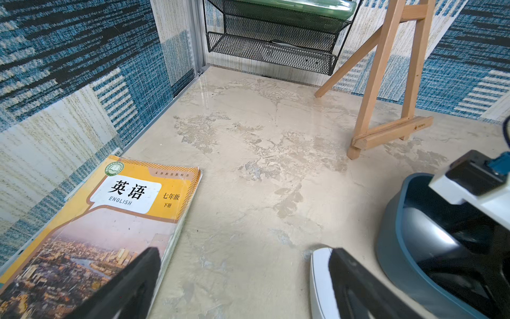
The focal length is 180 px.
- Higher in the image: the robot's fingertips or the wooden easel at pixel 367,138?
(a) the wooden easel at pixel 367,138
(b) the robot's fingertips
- (a)
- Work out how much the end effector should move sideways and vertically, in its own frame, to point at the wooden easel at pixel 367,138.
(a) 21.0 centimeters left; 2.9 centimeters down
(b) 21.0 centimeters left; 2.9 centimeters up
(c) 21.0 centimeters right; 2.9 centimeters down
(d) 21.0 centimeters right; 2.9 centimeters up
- (c)
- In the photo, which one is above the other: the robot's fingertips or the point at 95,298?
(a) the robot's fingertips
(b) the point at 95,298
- (a)
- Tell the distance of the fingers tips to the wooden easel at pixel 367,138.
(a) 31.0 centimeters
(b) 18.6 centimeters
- (a)
